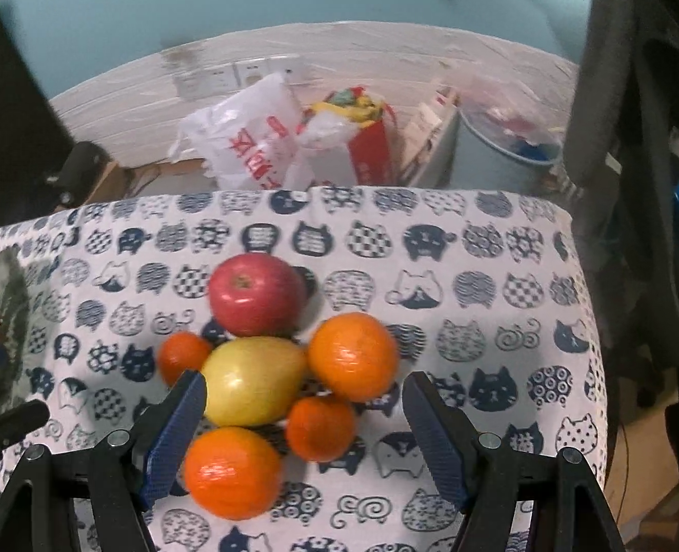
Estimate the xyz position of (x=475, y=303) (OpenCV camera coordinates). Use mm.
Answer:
(117, 22, 255)

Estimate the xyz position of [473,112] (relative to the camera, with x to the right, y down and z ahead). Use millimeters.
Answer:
(265, -315, 516)

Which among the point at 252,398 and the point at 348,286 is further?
the point at 348,286

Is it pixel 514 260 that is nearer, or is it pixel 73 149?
pixel 514 260

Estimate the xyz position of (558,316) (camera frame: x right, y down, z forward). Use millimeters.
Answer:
(193, 31, 227)

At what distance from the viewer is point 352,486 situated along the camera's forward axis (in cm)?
19.3

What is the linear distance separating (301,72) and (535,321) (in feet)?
2.269

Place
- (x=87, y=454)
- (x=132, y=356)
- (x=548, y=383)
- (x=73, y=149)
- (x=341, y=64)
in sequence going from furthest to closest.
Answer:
1. (x=73, y=149)
2. (x=341, y=64)
3. (x=132, y=356)
4. (x=548, y=383)
5. (x=87, y=454)

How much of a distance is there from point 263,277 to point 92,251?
244 mm

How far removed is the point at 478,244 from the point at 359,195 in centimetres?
11.9

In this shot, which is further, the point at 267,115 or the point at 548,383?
the point at 267,115

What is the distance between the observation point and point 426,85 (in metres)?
0.624

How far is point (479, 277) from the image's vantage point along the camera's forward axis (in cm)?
26.3

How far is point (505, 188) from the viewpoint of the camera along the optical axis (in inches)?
21.92

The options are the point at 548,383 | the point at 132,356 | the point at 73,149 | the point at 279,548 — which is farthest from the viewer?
the point at 73,149

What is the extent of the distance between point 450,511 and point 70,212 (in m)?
0.549

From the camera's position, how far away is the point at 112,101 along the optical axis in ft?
2.101

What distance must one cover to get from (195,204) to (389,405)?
0.262 metres

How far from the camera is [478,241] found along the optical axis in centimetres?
26.7

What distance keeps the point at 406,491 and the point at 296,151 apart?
2.311 ft

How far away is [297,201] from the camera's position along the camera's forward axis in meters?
0.289

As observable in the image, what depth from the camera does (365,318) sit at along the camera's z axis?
202 millimetres

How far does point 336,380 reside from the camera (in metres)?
0.190
